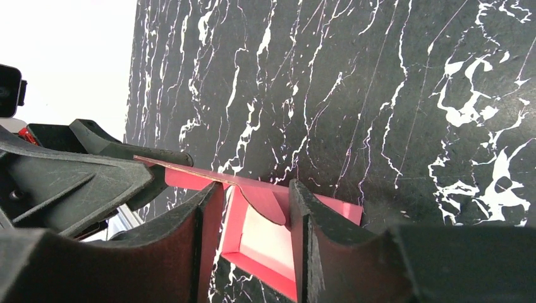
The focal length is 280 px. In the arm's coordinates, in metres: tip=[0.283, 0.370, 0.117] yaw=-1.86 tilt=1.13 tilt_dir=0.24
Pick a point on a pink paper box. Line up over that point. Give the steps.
Pink paper box: pixel (255, 244)
Spot straight below the gripper: (349, 177)
Error right in the picture ≈ -0.096 m
Error up in the picture ≈ -0.070 m
Picture right, in the arm's axes = (cos(yaw), sin(yaw)) = (cos(-1.86), sin(-1.86)) = (-0.285, -0.958)
Picture up, in the arm's axes = (-sin(yaw), cos(yaw)) = (0.958, -0.285)
Move = error right × picture right + error up × picture up = -0.096 × (-0.285, -0.958) + (-0.070) × (0.958, -0.285) = (-0.040, 0.112) m
Target = tip + move = (0.283, 0.370) + (-0.040, 0.112) = (0.243, 0.482) m
Length of the move = √((-0.040)² + 0.112²) = 0.119 m
Lined up to begin with (within 0.02 m)? 0.119 ≥ 0.02, so no
